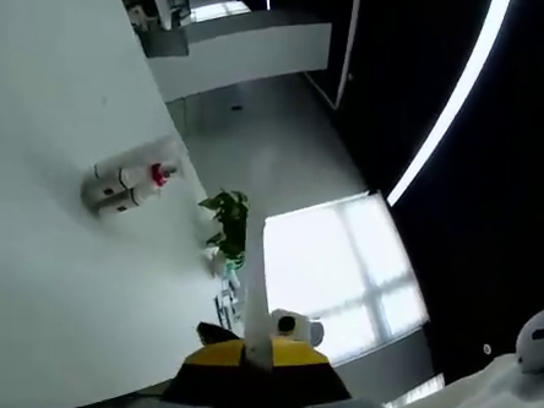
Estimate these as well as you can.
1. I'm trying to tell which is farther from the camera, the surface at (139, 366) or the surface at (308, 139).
surface at (308, 139)
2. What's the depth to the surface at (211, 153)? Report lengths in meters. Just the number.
3.19
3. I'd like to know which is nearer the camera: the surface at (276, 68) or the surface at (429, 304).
surface at (429, 304)
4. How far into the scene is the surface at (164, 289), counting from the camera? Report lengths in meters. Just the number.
0.59
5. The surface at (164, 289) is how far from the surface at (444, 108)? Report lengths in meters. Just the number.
2.00
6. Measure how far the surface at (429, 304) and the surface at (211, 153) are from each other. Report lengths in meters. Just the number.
3.25
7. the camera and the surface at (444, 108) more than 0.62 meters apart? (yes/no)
yes
